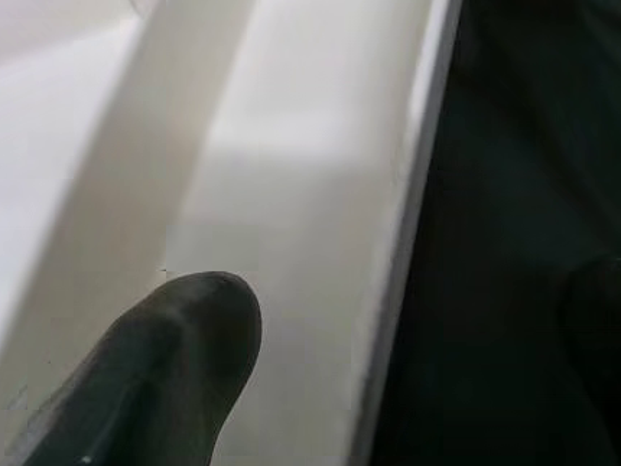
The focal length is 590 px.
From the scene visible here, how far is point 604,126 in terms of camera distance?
0.125 metres

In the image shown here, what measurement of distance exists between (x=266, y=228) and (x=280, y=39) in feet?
0.208

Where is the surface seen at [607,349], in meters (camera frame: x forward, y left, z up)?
(0.080, -0.042, -0.017)

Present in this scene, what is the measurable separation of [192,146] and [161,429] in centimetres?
10.6

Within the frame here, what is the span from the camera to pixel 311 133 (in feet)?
0.510

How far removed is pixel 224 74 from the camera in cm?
17.1

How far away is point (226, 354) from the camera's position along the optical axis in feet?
0.290

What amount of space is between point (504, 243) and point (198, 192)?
8.1 centimetres

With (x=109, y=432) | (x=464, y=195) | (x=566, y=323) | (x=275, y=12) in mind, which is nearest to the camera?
(x=109, y=432)

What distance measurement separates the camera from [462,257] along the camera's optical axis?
0.385 feet

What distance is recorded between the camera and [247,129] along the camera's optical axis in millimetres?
164

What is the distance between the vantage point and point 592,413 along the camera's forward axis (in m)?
0.095

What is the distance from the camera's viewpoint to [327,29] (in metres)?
0.171

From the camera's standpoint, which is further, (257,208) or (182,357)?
(257,208)

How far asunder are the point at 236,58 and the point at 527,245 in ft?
0.338

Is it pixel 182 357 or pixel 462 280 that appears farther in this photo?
pixel 462 280

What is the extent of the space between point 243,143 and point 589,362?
0.107m

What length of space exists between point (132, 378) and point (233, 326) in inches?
1.09

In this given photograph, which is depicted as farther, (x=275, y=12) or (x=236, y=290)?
(x=275, y=12)

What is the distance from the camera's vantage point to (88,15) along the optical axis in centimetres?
18.4

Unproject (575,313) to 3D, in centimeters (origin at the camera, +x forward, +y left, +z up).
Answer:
(8.9, -4.2, -1.3)

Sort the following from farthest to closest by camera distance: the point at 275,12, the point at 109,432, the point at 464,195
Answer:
the point at 275,12, the point at 464,195, the point at 109,432

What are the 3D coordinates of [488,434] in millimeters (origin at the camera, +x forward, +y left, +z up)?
(95, -30, -34)
